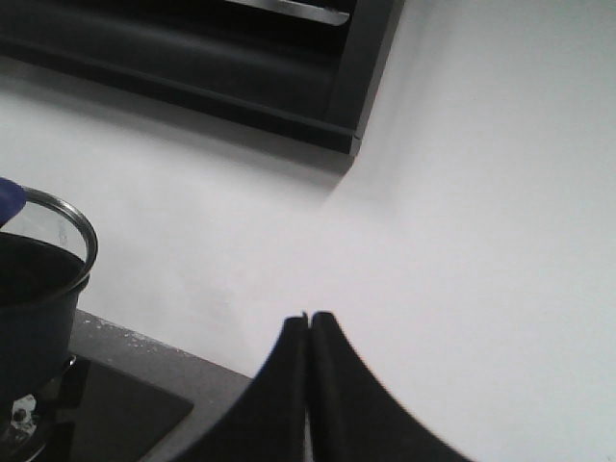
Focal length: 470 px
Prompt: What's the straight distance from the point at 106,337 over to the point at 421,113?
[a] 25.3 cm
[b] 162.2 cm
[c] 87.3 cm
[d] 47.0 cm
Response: d

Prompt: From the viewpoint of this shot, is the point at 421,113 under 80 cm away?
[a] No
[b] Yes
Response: b

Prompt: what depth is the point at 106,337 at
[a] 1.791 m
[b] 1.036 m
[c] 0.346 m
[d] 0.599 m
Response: d

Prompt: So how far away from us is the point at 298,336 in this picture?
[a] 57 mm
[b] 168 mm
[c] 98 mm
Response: c

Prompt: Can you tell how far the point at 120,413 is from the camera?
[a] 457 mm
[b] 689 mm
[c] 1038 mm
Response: a

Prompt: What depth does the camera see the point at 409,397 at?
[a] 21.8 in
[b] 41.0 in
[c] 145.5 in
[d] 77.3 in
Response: a

